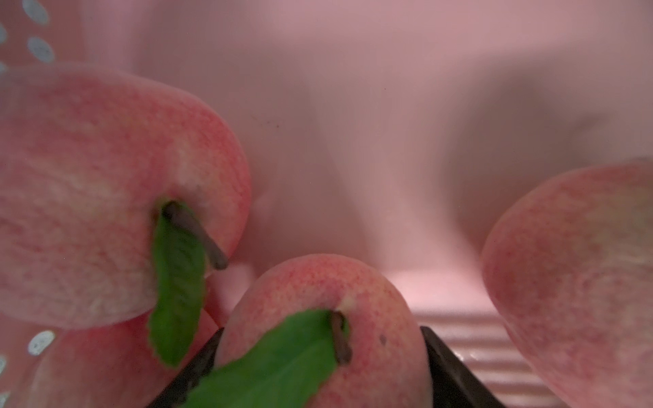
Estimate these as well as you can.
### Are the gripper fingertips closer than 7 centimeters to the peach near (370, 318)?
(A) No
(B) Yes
(B)

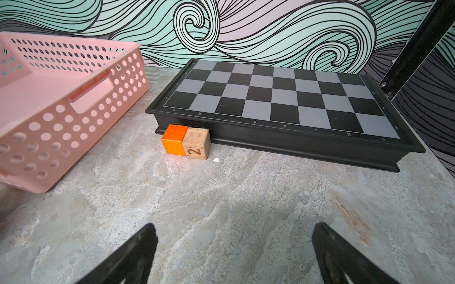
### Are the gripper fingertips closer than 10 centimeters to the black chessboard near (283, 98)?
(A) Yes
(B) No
(B)

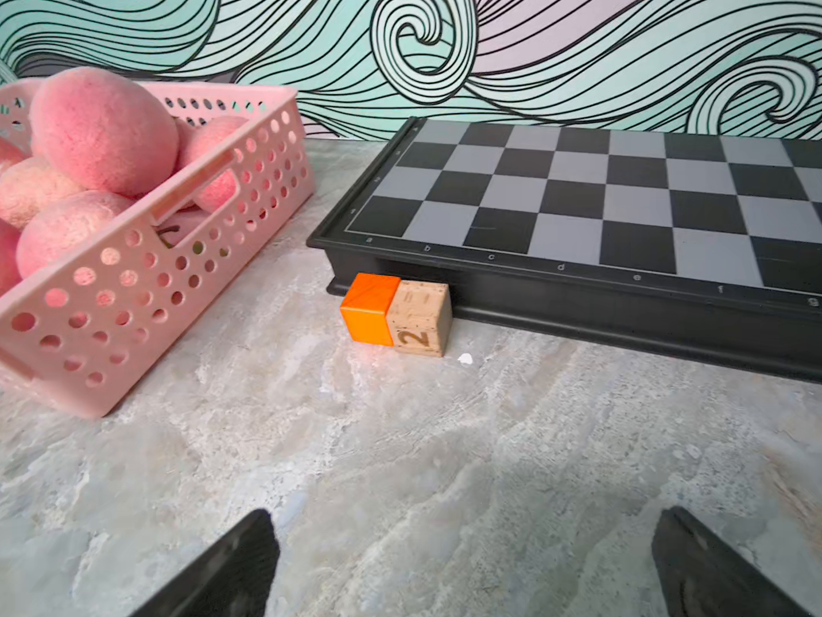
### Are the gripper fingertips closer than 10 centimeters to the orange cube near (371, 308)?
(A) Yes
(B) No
(B)

